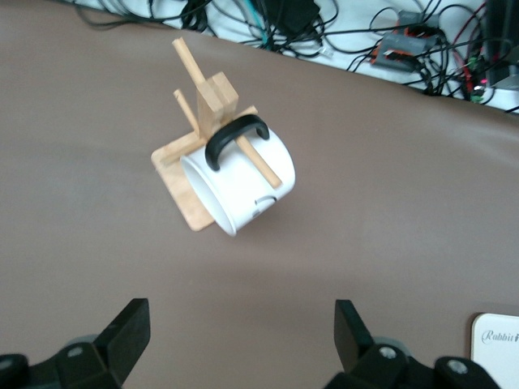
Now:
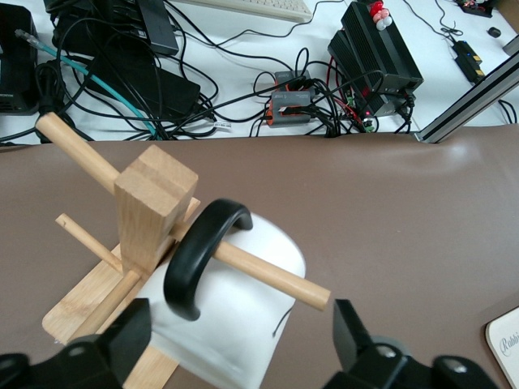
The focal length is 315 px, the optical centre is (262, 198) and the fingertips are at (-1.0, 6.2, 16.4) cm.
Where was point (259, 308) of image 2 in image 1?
[254, 182]
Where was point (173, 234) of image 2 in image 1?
[221, 123]
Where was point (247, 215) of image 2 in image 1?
[265, 129]
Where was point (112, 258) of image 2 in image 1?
[197, 128]
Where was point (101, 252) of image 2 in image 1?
[193, 122]
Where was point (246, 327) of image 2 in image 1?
[243, 188]
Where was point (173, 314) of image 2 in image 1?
[206, 163]
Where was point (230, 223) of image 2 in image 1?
[249, 128]
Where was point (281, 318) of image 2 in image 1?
[266, 195]
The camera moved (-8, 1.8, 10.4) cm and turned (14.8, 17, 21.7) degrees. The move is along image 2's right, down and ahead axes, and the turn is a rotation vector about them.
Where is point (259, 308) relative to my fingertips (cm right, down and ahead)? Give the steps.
Match in image 1: (254, 182)
Lens distortion: small
Without the rotation = (254, 182) rotated by (-14.8, -17, -21.7) degrees = (168, 288)
Shift in x = 168 - 259 = -91 px
Pixels from centre = 168 - 262 = -94 px
Depth = (focal length * move right - pixels from centre * move ahead) / shift = (315 * (-8) - (-94) * 10.4) / (-91) = (-2520 - (-977.6)) / (-91) = -1542.4 / (-91) = 16.9 cm
Right of the camera = (x - centre x) * depth / focal length = (259 - 262) * 16.9 / 315 = -0.2 cm
Down from the camera = (y - centre y) * depth / focal length = (308 - 198) * 16.9 / 315 = 5.9 cm
Offset = (right, down, depth) - fingertips = (-0.2, 5.9, 16.9) - (-1.0, 6.2, 16.4) = (0.8, -0.3, 0.5) cm
Between the fingers? yes
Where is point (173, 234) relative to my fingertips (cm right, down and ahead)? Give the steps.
Match in image 1: (221, 123)
Lens distortion: small
Without the rotation = (221, 123) rotated by (-14.8, -17, -21.7) degrees = (111, 242)
Shift in x = 111 - 173 = -62 px
Pixels from centre = 111 - 262 = -151 px
Depth = (focal length * move right - pixels from centre * move ahead) / shift = (315 * (-8) - (-151) * 10.4) / (-62) = (-2520 - (-1570.4)) / (-62) = -949.6 / (-62) = 15.3 cm
Right of the camera = (x - centre x) * depth / focal length = (173 - 262) * 15.3 / 315 = -4.3 cm
Down from the camera = (y - centre y) * depth / focal length = (234 - 198) * 15.3 / 315 = 1.7 cm
Offset = (right, down, depth) - fingertips = (-4.3, 1.7, 15.3) - (-1.0, 6.2, 16.4) = (-3.3, -4.5, -1.1) cm
Between the fingers? no
